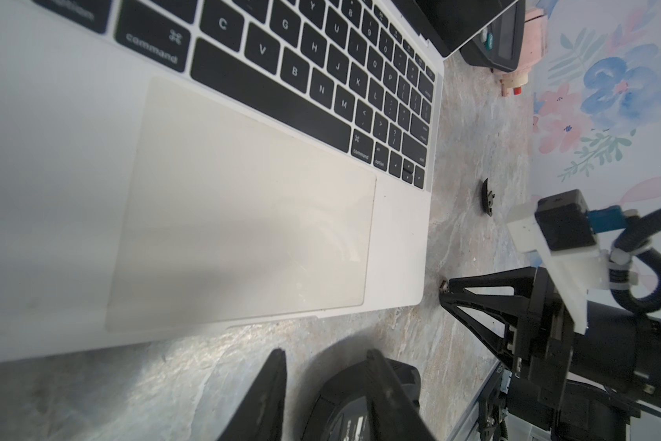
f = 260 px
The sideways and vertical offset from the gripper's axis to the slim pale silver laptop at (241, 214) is 4 centimeters left and 3 centimeters up.
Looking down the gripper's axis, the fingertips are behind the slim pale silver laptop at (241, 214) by 4 centimeters.
